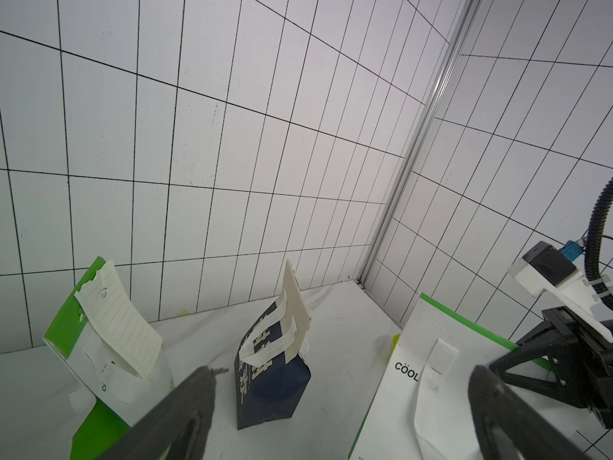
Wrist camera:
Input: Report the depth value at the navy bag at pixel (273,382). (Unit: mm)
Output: 420
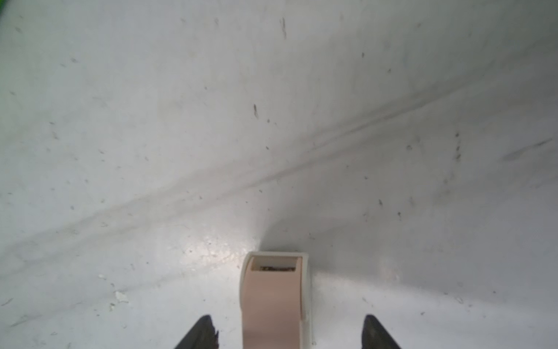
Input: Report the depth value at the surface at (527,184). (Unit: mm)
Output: 92
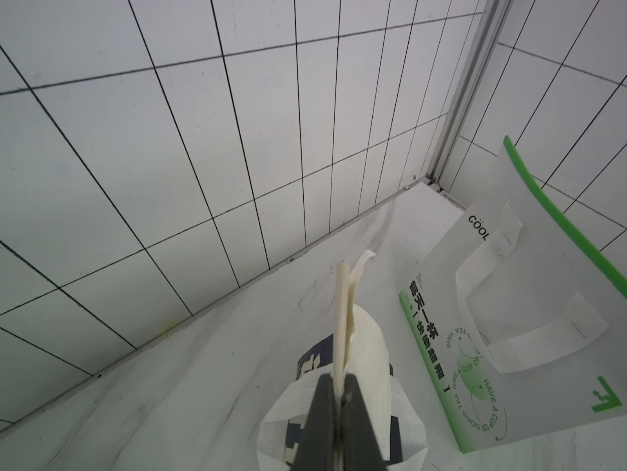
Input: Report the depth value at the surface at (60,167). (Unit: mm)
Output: 223
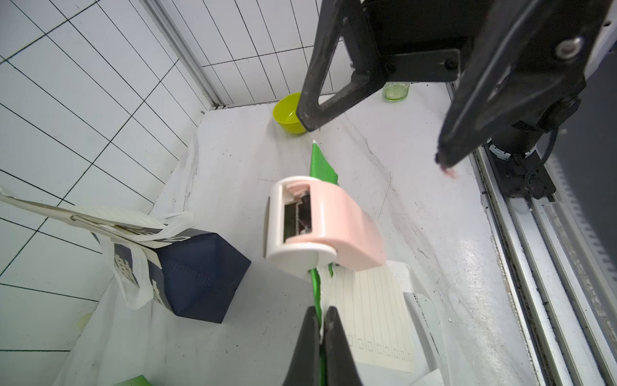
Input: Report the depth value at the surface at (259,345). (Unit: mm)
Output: 316
